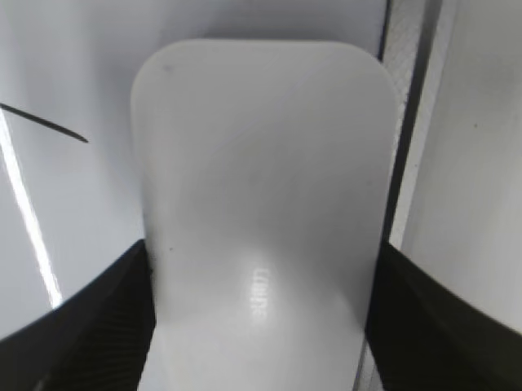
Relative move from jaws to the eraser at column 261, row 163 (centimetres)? 0.1cm to the right, 3.7cm up, 0.9cm back
